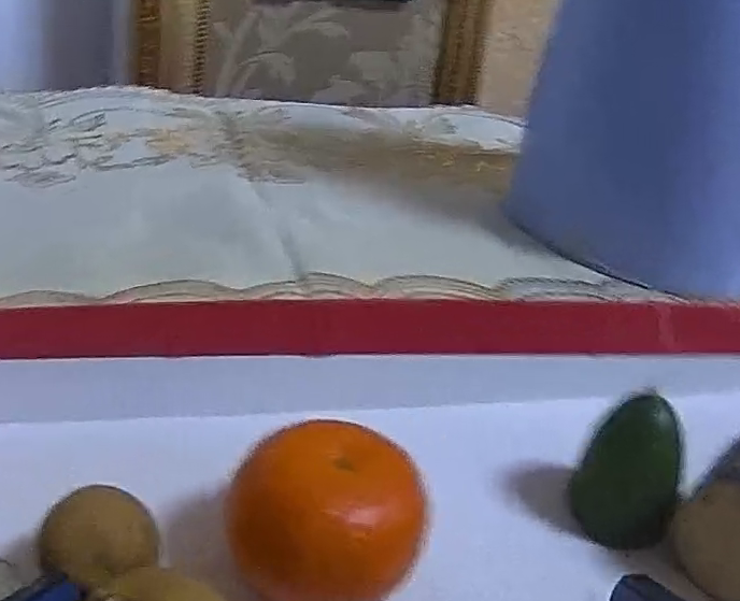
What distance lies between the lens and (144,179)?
387 mm

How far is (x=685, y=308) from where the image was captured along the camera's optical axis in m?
0.26

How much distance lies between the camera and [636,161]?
0.34 metres

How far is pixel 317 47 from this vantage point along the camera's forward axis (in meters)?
0.83

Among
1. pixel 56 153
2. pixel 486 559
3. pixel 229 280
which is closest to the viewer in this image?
pixel 486 559

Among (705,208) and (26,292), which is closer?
(26,292)

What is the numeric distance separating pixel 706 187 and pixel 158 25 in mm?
571

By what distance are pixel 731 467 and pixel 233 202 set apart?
0.848ft

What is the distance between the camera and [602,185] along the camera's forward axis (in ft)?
1.18

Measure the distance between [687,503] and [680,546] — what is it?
0.01 meters

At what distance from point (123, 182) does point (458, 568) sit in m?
0.27

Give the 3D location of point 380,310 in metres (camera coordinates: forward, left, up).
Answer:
(0.230, -0.003, -0.003)

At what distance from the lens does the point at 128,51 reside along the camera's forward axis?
29.57 inches

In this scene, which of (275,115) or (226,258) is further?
(275,115)

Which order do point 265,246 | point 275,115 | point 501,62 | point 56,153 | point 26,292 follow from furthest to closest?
point 501,62 > point 275,115 > point 56,153 > point 265,246 > point 26,292

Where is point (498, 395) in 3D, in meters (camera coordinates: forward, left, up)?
(0.247, -0.040, -0.029)

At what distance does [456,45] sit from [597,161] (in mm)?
587

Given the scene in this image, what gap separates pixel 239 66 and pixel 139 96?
29.0cm

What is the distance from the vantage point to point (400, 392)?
0.778 ft

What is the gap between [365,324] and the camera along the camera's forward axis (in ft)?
0.75

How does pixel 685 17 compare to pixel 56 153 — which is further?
pixel 56 153

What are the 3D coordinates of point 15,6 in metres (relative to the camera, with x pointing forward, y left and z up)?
(0.745, 0.366, 0.317)

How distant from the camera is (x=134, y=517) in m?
0.16
